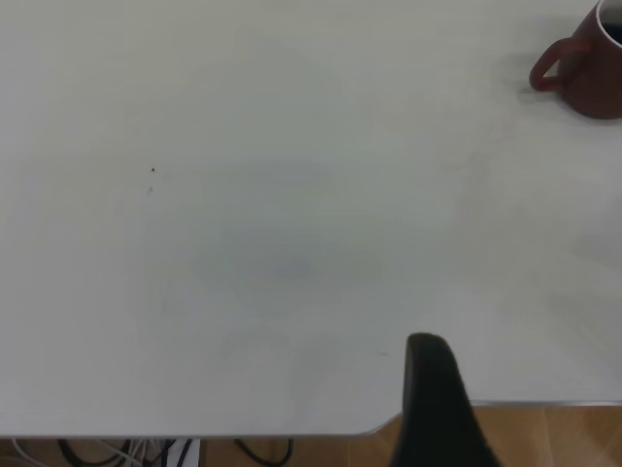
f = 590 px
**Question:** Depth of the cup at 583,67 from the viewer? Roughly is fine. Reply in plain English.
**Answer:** About 529 millimetres.

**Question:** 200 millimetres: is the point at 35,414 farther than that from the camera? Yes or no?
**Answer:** Yes

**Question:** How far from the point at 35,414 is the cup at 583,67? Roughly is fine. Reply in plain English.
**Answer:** Around 535 millimetres.

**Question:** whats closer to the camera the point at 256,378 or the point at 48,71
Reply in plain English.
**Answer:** The point at 256,378 is closer.

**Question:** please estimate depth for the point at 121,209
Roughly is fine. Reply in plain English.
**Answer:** It's about 530 millimetres away.

